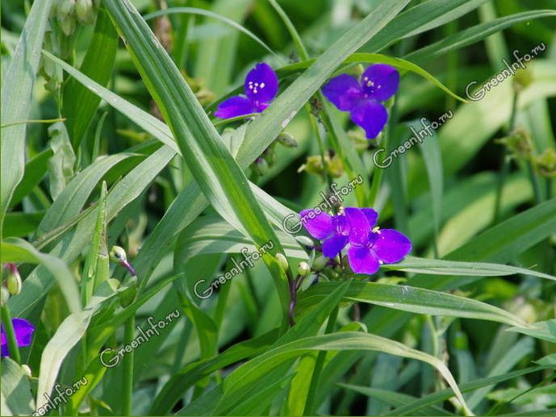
1. Find the depth of the purple flower pair at (357, 238).
Around 0.546 m
2. Roughly how far is the green leaf at (411, 301) from the purple flower at (332, 228) in the actual scene?
Around 0.049 m
3. Depth reading at the purple flower at (332, 228)?
Around 0.546 m
